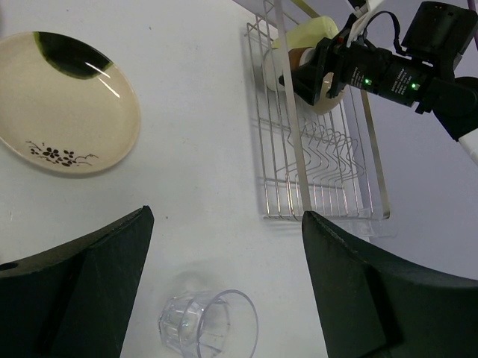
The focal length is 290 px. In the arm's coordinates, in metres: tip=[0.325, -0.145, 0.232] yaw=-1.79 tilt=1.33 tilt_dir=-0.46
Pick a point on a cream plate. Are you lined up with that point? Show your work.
Cream plate: at (68, 112)
Where the gripper would land if lowered vertically: (84, 250)
Error right in the picture ≈ -0.045 m
Error up in the picture ≈ 0.141 m
Picture right, in the arm's axes = (cos(yaw), sin(yaw)) = (cos(-1.79), sin(-1.79)) = (-0.217, -0.976)
Picture up, in the arm's axes = (-sin(yaw), cos(yaw)) = (0.976, -0.217)
Move = error right × picture right + error up × picture up = -0.045 × (-0.217, -0.976) + 0.141 × (0.976, -0.217) = (0.147, 0.013) m
New position = tip + move = (0.325, -0.145) + (0.147, 0.013) = (0.472, -0.132) m
Distance to move = √(0.147² + 0.013²) = 0.148 m
Lined up (within 0.02 m)? 0.148 ≥ 0.02, so no
